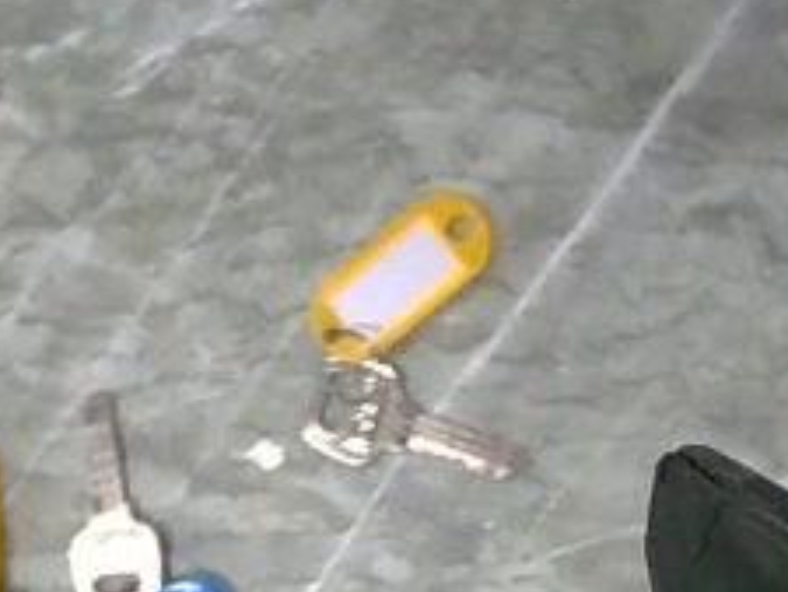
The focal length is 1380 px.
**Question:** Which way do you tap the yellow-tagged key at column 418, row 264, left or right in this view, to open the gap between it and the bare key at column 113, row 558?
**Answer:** right

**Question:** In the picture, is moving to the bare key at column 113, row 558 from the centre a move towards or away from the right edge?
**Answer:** away from

